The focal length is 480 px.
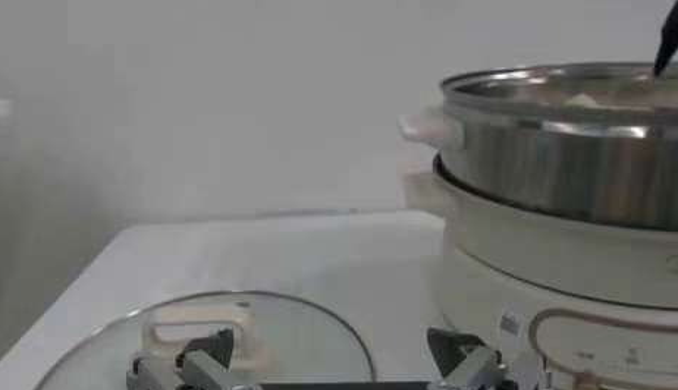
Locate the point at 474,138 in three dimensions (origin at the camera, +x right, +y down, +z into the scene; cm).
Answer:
(10.0, -4.1, 36.8)

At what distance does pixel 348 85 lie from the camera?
691mm

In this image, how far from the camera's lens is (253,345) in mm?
379

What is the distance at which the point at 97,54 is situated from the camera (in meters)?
0.66

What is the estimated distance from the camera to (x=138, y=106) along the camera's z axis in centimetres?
68.5

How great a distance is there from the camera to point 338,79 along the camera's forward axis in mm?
688

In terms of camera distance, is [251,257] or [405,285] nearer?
[405,285]

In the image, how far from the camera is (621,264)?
316mm

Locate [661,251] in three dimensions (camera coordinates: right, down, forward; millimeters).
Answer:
(197, 35, 304)

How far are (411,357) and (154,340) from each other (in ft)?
0.72

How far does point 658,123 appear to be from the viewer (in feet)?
0.94

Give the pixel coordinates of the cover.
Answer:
[275,336]

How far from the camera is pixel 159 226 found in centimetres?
72.1

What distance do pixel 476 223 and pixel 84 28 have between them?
582 mm

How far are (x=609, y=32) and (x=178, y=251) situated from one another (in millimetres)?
651

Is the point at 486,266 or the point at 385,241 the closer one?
the point at 486,266

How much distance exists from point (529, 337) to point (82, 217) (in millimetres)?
664

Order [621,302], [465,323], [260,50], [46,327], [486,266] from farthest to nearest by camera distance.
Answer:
[260,50] > [46,327] > [465,323] > [486,266] > [621,302]
